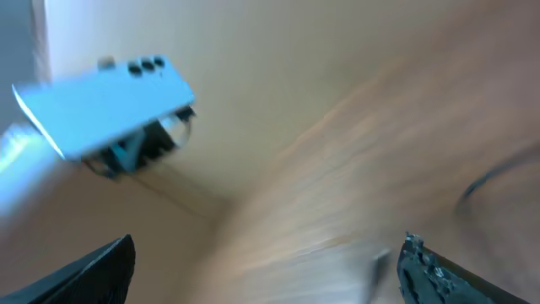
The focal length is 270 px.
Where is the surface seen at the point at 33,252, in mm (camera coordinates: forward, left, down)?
(795, 686, 295)

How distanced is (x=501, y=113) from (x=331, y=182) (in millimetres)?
268

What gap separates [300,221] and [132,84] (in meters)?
0.37

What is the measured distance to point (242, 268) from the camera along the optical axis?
2.131 ft

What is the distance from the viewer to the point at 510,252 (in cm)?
19.8

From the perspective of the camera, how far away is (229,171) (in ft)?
3.36

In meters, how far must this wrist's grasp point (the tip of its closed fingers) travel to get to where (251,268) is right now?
0.55

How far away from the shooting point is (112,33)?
0.71m

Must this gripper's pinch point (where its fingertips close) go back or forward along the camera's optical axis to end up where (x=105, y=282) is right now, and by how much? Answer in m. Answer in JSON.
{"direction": "back", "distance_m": 0.017}

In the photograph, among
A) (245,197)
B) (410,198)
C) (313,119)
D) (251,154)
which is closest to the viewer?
(410,198)

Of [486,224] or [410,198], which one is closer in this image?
[486,224]

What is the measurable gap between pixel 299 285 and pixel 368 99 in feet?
1.17

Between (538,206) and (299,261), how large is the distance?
31.9 centimetres

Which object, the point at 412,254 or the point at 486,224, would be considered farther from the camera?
the point at 486,224

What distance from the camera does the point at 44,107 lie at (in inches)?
9.18

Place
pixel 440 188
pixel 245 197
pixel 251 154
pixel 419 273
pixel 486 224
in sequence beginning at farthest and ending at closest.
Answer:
pixel 245 197, pixel 251 154, pixel 440 188, pixel 486 224, pixel 419 273

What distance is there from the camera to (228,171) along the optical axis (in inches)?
40.43

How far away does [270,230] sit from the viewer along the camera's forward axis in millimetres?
619

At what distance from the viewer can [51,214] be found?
850 millimetres

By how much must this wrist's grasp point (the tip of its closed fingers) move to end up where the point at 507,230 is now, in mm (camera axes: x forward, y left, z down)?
(112, -184, 25)

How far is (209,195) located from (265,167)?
0.32 m

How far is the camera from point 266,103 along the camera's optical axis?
2.451ft

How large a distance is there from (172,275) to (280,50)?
80.4 cm

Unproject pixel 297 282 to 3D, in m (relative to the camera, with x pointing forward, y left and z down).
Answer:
(0.416, -0.046, 0.200)

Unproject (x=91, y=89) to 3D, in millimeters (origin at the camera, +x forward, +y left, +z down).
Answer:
(260, 168, -60)

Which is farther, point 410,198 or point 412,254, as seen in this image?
point 410,198

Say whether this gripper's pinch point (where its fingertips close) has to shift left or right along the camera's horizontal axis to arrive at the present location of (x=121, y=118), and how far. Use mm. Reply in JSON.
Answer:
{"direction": "left", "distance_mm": 141}
